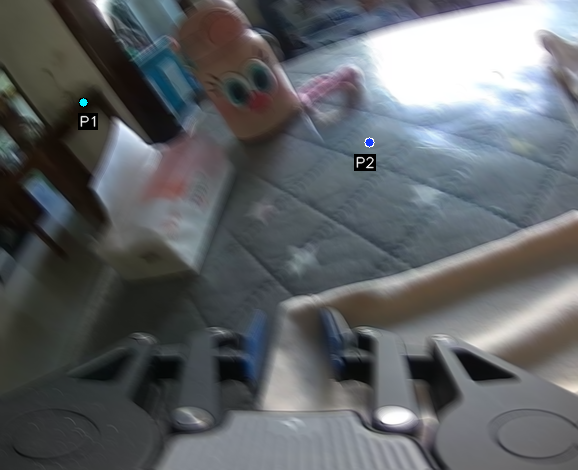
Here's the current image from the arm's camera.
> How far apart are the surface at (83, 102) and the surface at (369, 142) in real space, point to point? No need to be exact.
239 cm
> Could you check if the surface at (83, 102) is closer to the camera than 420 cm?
yes
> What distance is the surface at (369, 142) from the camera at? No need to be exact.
27 cm
